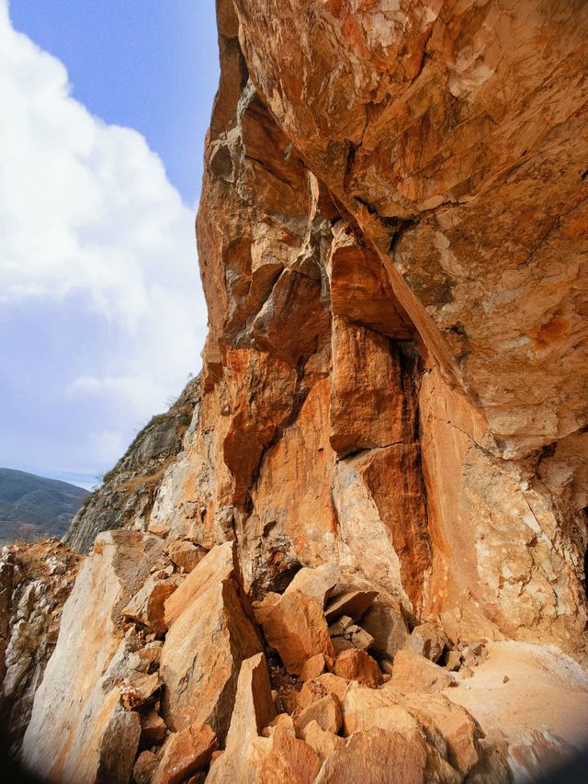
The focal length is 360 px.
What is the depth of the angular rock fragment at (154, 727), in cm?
319.9
